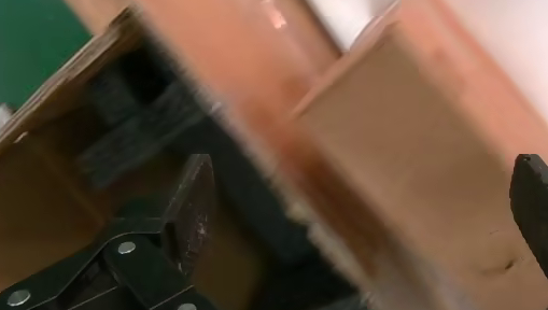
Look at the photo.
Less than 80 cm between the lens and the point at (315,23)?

Yes

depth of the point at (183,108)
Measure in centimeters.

39.5 cm

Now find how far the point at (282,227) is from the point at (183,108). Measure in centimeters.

17.5 cm

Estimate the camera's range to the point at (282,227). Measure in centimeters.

49.7 cm

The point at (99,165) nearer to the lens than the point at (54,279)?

No

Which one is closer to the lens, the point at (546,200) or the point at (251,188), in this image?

The point at (546,200)

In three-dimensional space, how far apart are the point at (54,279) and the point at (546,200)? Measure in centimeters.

12.4 cm

